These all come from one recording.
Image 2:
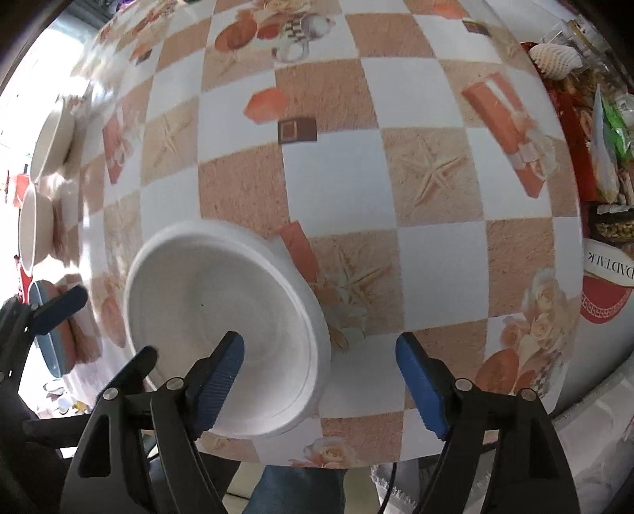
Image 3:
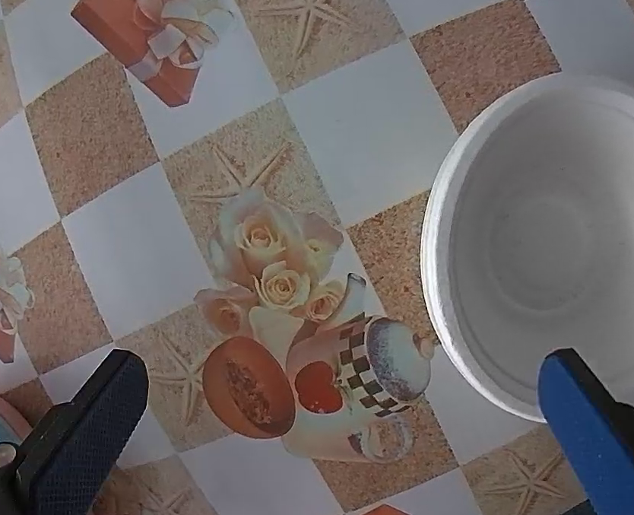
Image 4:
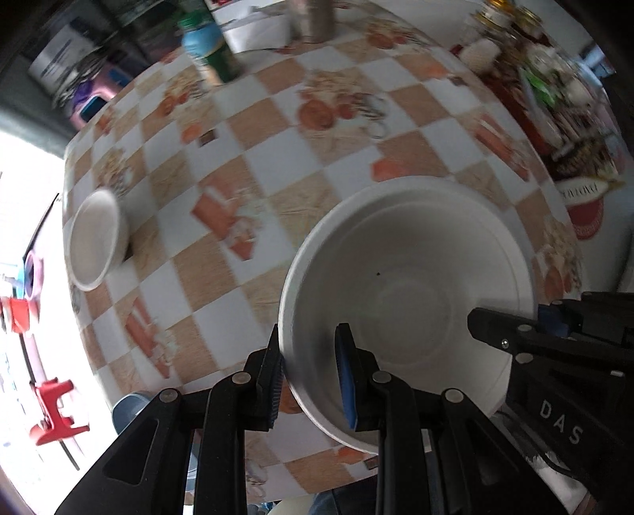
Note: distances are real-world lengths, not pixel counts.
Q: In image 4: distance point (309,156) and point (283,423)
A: about 11 in
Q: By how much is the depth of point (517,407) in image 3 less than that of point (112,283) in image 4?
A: 4 in
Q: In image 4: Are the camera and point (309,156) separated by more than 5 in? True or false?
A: true
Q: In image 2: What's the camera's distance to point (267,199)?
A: about 6 in
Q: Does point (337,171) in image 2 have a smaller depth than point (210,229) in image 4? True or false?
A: true
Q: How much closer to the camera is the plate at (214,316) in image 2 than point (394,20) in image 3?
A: 2 in
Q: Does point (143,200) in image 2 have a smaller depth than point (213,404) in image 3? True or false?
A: true
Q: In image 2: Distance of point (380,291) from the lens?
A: about 5 in
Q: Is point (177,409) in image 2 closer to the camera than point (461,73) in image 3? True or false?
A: true
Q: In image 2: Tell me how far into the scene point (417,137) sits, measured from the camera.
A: about 5 in
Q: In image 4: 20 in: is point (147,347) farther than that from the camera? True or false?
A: false
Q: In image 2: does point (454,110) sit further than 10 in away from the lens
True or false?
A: false
